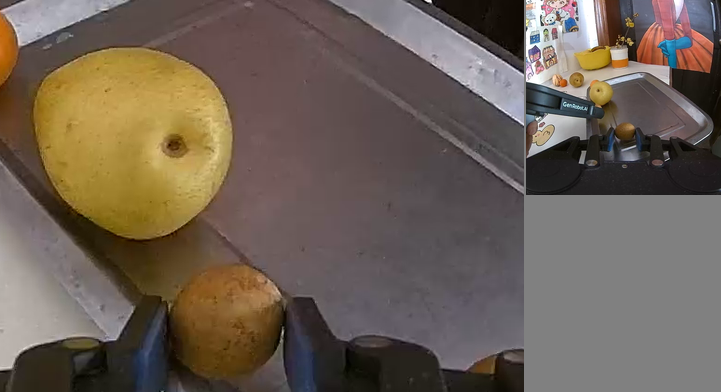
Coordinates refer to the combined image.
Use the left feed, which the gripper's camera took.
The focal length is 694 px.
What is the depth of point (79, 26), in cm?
28.7
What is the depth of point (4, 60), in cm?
23.9
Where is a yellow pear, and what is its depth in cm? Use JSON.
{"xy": [133, 139], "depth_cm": 17.6}
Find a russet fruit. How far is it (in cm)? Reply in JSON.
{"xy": [226, 316], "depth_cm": 13.7}
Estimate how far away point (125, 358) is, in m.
0.11
